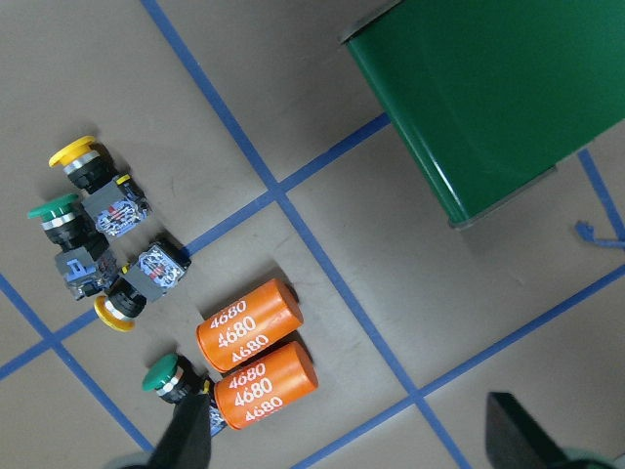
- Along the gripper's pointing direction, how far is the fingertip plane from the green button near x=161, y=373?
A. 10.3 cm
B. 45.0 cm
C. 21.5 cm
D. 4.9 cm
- C.
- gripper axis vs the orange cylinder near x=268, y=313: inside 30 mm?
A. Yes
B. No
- B.
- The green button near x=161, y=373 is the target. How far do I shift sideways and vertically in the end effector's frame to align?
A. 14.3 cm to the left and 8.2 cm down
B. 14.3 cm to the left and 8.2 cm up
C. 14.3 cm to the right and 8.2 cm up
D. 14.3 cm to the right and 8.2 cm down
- A.
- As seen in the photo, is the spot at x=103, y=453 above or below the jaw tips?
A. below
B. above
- A.
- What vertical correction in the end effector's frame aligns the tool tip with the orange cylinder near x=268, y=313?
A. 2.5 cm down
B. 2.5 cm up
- A.
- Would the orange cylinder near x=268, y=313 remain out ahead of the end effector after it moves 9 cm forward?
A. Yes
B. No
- A.
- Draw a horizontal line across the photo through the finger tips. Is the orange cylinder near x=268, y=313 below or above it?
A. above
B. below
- A.
